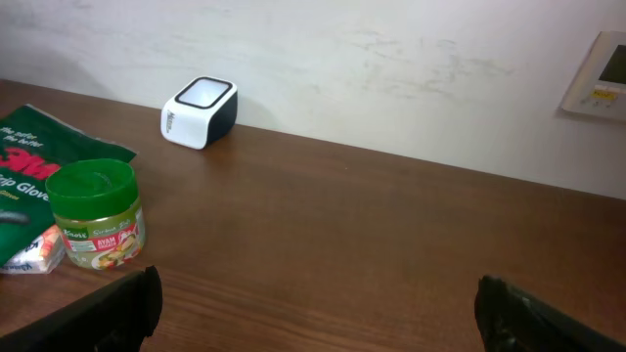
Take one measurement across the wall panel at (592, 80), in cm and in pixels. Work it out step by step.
True span ≈ 11.9 cm
Endpoints: (592, 43), (592, 115)
Apparent span = 115 − 43 = 72 px
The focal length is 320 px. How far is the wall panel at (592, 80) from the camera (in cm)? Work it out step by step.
Depth = focal length × true span / apparent span = 320 × 11.9 / 72 = 52.9 cm
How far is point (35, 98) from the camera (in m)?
0.62
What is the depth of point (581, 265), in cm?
40.7
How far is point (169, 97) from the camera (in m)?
0.65
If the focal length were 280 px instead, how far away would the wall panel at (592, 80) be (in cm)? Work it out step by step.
Depth = focal length × true span / apparent span = 280 × 11.9 / 72 = 46.3 cm
